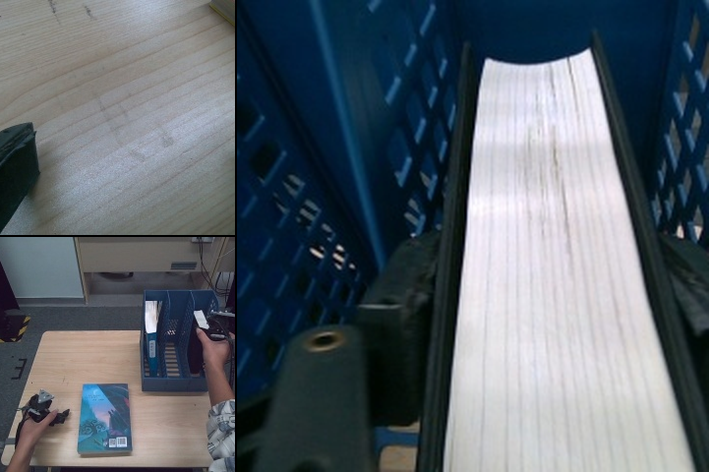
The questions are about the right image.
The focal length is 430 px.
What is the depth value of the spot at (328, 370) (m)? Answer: That's 0.064 m.
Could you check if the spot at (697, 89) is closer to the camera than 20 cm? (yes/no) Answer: Yes.
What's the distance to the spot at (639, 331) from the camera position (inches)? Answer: Roughly 2.9 in.
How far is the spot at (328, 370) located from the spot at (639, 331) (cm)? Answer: roughly 5.1 cm
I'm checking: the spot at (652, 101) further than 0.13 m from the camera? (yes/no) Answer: Yes.
